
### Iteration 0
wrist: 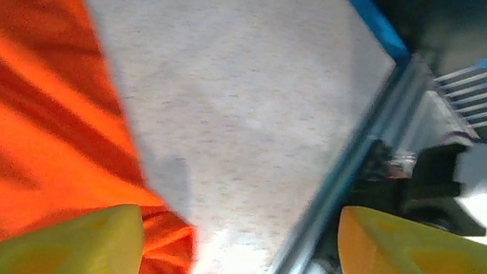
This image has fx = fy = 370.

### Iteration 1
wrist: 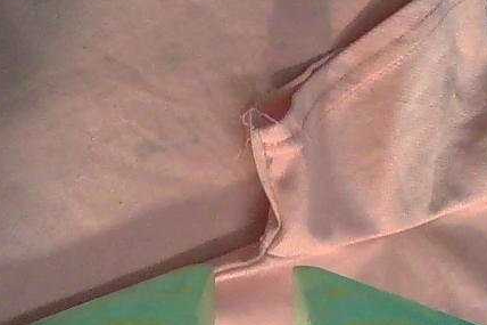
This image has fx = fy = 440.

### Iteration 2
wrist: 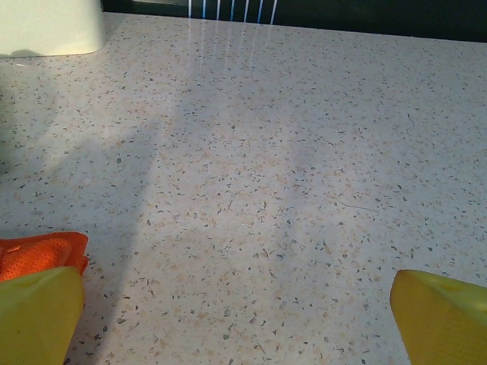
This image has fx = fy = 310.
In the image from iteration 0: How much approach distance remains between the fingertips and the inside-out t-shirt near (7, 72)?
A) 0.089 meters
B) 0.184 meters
B

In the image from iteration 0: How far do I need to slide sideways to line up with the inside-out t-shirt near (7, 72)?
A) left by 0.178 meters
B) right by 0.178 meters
A

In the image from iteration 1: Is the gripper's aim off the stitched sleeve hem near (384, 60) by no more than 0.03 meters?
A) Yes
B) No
B

